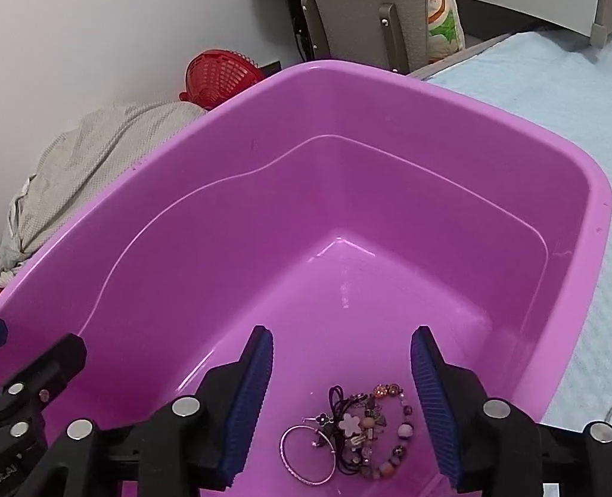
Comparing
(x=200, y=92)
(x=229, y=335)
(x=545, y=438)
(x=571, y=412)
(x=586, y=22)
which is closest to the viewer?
(x=545, y=438)

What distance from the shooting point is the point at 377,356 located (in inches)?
11.83

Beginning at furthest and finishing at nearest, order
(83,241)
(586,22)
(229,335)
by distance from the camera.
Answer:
1. (586,22)
2. (229,335)
3. (83,241)

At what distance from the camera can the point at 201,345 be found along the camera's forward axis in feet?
1.066

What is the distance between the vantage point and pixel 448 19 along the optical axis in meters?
0.651

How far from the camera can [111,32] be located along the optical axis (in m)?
0.828

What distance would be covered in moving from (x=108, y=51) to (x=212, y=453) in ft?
3.820

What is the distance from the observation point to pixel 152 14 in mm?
872

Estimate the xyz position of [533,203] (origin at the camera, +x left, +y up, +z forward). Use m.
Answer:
(-0.144, 0.030, 0.199)

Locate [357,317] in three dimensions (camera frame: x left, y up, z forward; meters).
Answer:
(-0.047, -0.063, 0.326)

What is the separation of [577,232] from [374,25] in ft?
2.358

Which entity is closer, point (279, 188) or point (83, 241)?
point (83, 241)

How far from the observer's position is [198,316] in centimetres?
30.9

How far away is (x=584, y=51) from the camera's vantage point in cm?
59.5

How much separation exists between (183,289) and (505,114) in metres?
0.268

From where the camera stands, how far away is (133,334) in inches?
10.30

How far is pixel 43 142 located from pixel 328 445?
3.710ft

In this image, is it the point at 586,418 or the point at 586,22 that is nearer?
the point at 586,418

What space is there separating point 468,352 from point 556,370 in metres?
0.198

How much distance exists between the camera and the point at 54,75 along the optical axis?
2.585ft

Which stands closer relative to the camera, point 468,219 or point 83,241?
point 83,241

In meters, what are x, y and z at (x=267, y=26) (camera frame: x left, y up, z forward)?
(0.156, 0.792, 1.134)

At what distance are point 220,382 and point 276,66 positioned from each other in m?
1.371
